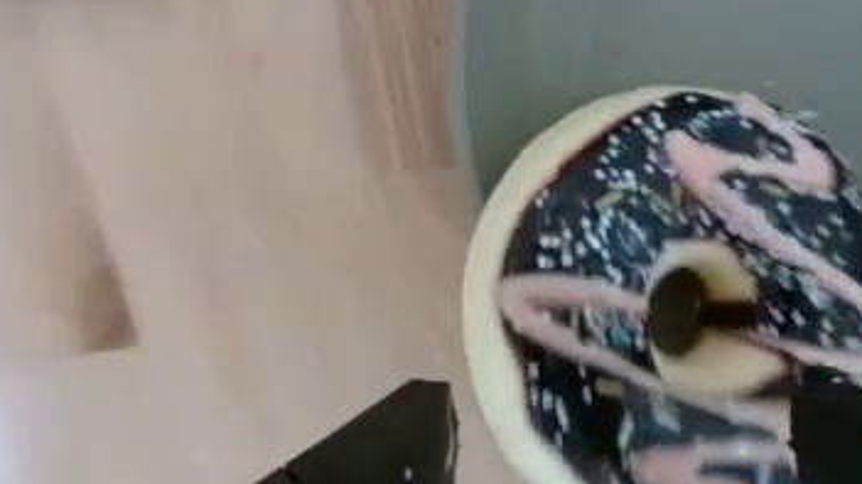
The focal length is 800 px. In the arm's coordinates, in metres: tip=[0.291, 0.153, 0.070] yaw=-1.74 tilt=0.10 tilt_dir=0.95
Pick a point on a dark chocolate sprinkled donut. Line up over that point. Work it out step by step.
Dark chocolate sprinkled donut: pixel (679, 308)
Going straight down, the gripper lands at: (623, 354)
Error right in the picture ≈ 0.010 m
Error up in the picture ≈ 0.003 m
Picture right, in the arm's axes = (cos(yaw), sin(yaw)) = (cos(-1.74), sin(-1.74)) = (-0.168, -0.986)
Picture up, in the arm's axes = (-sin(yaw), cos(yaw)) = (0.986, -0.168)
Move = error right × picture right + error up × picture up = 0.010 × (-0.168, -0.986) + 0.003 × (0.986, -0.168) = (0.001, -0.010) m
Goal = tip + move = (0.291, 0.153) + (0.001, -0.010) = (0.292, 0.143) m
Distance to move = √(0.001² + (-0.010)²) = 0.010 m
Already lined up (within 0.02 m)? 0.010 < 0.02, so yes
